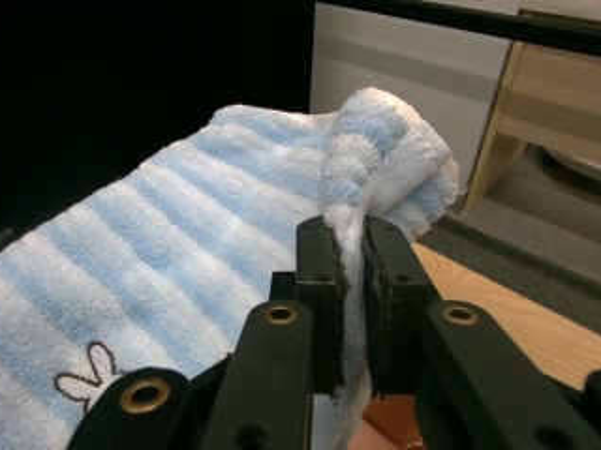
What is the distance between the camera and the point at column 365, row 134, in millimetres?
128 millimetres.

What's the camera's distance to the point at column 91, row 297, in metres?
0.132 metres.

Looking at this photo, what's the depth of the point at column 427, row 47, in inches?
48.6 inches.

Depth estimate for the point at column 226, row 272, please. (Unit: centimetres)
14.8 centimetres.

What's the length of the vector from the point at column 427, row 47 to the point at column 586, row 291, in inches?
34.5 inches.

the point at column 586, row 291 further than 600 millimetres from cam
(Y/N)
Y.

